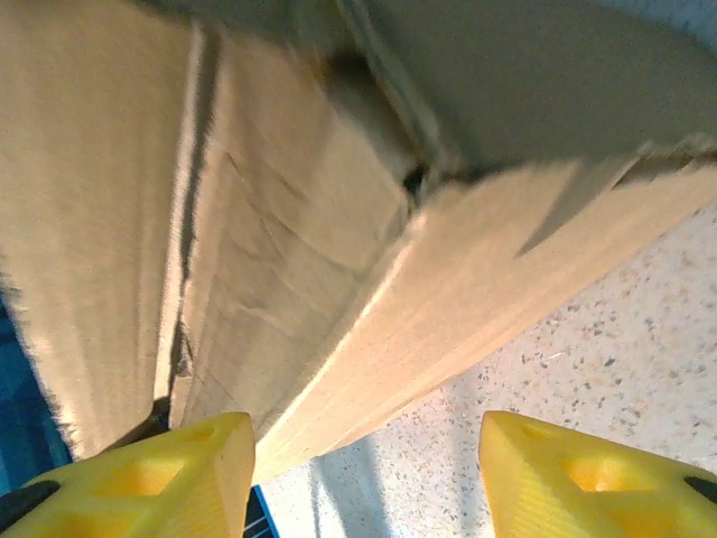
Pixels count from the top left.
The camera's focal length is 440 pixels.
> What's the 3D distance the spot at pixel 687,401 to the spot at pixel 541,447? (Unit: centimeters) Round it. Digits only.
15
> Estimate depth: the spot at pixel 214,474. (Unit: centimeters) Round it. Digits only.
7
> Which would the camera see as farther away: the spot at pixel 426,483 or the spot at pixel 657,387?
spot at pixel 426,483
